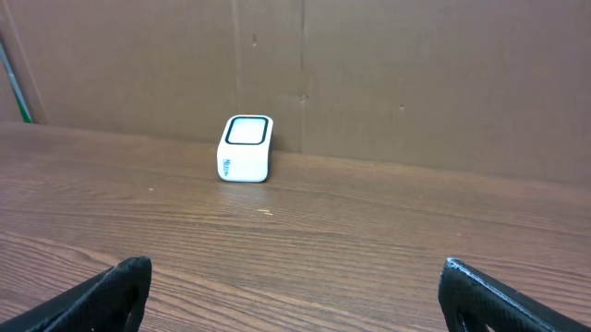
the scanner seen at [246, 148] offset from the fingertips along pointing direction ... 0.415 m
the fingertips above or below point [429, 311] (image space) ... above
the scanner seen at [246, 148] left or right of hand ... left
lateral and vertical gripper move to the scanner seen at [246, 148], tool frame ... 0.084 m left and 0.121 m down
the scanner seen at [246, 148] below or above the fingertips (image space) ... above
